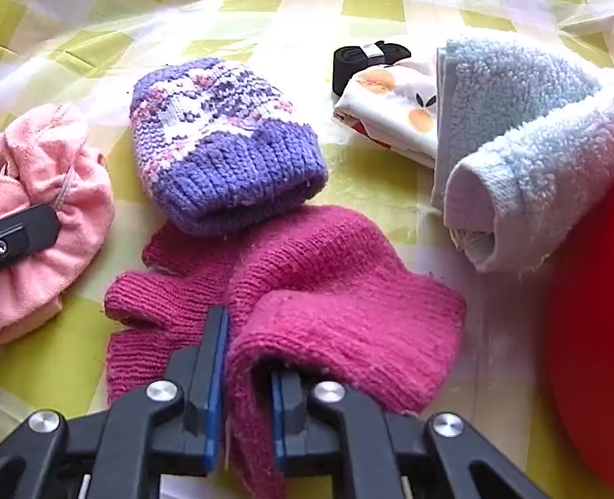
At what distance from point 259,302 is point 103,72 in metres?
0.25

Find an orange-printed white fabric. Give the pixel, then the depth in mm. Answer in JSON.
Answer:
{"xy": [396, 104], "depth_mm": 172}

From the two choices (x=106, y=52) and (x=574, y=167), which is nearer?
(x=574, y=167)

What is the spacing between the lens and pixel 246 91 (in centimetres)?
15.2

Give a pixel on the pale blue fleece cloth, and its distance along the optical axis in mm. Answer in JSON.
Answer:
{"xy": [535, 149], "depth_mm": 92}

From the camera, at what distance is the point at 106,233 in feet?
0.52

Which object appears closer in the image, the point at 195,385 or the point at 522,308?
the point at 195,385

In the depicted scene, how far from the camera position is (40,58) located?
0.747 feet

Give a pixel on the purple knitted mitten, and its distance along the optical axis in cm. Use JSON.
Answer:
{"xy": [224, 149], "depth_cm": 13.6}

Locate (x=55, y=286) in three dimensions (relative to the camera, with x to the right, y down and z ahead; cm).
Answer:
(-10.0, 1.7, 13.3)

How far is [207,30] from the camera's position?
0.909ft

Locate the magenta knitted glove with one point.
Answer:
(307,288)

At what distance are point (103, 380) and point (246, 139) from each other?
110 mm

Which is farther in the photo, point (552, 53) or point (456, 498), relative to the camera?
point (552, 53)

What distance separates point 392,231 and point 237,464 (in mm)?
113

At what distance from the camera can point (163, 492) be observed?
112mm

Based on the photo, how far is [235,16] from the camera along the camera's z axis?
0.29 m

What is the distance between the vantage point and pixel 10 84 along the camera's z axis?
21.0 centimetres

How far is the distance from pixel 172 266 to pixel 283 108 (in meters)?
0.08

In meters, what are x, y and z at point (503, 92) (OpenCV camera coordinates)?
(0.066, -0.048, 0.108)

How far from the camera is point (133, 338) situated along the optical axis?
127 mm
